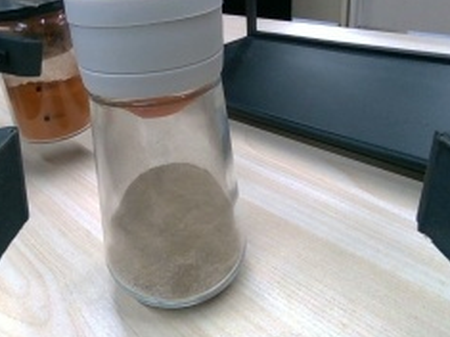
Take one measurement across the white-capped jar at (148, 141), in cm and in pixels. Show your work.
True size: about 5.4 cm
Endpoints: (94, 146), (228, 134)
Size in pixels = sqrt((228 - 94)^2 + (146 - 134)^2) = 135 px
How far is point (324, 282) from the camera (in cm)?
19.5
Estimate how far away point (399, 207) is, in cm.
23.7
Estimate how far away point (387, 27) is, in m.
1.62
